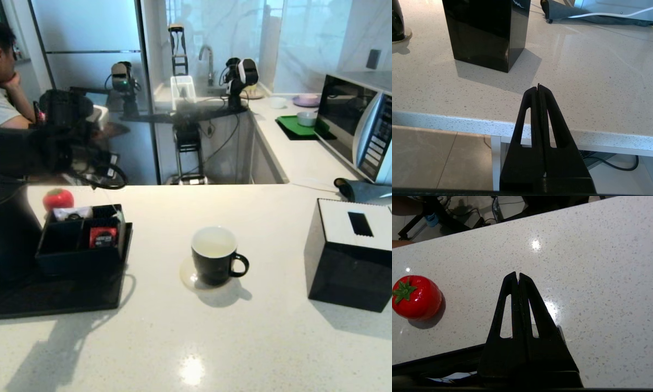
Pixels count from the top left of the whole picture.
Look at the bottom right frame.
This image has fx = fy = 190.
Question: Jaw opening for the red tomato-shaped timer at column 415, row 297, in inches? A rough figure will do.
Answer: About 3 inches

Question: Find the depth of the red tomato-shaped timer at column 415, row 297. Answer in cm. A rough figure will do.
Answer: About 29 centimetres

